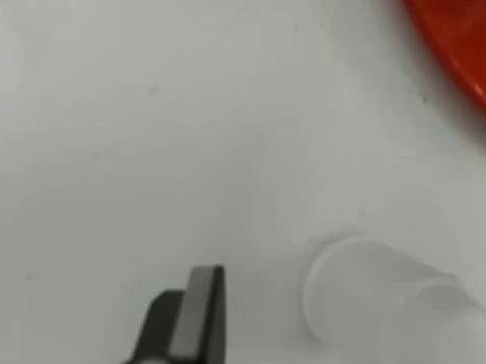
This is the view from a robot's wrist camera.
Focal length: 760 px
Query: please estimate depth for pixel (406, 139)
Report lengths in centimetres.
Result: Approximately 28.7 cm
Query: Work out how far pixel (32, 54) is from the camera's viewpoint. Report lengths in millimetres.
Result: Approximately 245 mm
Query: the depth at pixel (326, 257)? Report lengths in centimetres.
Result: Approximately 27.1 cm
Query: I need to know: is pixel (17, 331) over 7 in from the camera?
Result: Yes
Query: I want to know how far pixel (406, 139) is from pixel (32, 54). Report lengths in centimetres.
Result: Approximately 13.8 cm
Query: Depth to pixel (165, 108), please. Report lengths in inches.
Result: Approximately 10.2 in
